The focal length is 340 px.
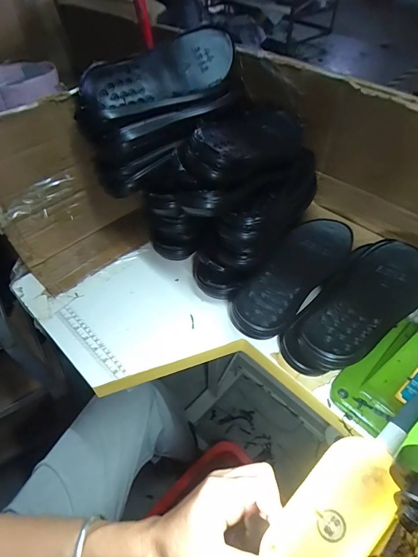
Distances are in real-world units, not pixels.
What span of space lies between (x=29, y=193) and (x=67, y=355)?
29.2cm

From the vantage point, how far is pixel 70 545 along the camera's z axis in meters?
0.30

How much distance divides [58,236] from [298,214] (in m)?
0.45

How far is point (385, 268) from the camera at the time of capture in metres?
0.54

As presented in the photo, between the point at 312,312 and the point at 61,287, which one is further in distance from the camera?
the point at 61,287

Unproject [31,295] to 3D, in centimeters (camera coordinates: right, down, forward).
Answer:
(-30.5, 3.0, 58.3)

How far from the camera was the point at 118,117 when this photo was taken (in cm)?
54.7

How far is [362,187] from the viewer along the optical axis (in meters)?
0.64

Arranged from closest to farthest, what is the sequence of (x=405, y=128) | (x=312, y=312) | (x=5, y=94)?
(x=312, y=312) < (x=405, y=128) < (x=5, y=94)

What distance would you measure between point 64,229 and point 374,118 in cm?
57.3

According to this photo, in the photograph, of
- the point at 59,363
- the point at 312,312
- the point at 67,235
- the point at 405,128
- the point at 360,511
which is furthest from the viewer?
the point at 59,363

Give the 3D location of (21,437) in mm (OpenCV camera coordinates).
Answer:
(-648, 551, 1177)

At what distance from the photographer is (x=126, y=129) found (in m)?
0.54

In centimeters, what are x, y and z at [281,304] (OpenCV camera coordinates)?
(10.9, 3.9, 51.1)

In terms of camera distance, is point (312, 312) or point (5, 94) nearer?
point (312, 312)

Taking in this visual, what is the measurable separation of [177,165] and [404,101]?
1.136 ft

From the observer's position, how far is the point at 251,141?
0.57m

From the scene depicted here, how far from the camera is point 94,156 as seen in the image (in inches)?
24.31

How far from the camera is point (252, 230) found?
0.50 m

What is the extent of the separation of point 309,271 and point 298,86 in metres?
0.33

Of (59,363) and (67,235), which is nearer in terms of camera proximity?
(67,235)

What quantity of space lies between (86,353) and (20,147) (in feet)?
1.14

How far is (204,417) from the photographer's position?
3.879 ft
